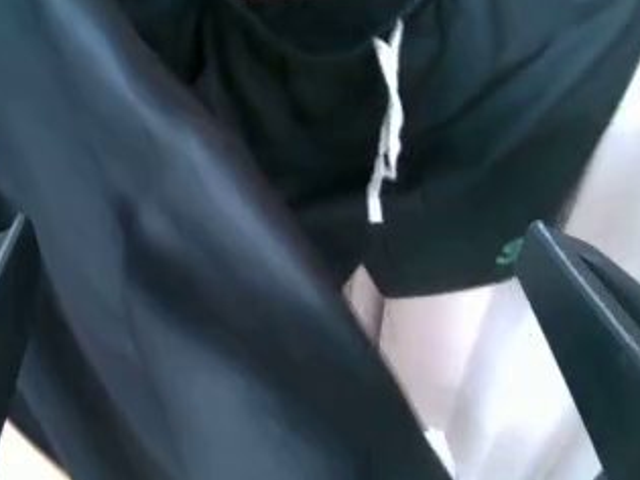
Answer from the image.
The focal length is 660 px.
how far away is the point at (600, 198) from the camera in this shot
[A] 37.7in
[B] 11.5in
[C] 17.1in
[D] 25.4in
D
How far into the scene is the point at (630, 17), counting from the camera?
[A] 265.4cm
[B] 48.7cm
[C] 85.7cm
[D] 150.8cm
B
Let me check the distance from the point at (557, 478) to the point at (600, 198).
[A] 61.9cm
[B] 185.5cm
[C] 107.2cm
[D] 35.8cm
A
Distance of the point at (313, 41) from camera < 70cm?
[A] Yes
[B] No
A
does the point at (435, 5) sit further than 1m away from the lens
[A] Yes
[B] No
B
